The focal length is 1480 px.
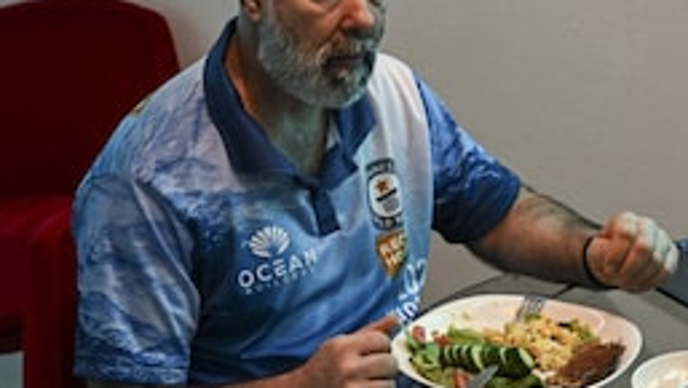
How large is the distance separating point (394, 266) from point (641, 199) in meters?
0.89

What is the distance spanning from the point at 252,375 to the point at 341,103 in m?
0.34

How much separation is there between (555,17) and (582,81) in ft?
0.41

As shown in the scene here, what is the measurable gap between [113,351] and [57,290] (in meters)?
0.11

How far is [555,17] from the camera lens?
2.62 m

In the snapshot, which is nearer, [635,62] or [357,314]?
[357,314]

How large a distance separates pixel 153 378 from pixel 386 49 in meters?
1.28

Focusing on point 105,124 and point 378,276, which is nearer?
point 378,276

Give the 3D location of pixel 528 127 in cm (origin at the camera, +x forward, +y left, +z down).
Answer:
(272, -34, -12)

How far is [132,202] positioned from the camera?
168cm

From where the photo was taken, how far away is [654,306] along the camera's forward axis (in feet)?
6.26

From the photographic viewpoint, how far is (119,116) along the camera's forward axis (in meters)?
2.95

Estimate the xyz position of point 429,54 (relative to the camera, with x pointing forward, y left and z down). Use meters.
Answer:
(2.76, -0.16, -0.26)

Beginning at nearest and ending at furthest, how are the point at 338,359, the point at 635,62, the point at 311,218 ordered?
the point at 338,359 < the point at 311,218 < the point at 635,62

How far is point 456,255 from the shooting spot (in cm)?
287

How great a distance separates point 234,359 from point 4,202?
4.44 ft

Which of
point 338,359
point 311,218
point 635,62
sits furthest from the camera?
point 635,62

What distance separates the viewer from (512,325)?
1.76 metres

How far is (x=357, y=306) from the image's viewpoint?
6.06 ft

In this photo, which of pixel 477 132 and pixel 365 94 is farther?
pixel 477 132

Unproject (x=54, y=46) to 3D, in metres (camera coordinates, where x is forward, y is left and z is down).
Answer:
(2.95, 0.56, -0.29)

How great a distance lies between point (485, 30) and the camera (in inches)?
106

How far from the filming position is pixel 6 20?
9.72 feet
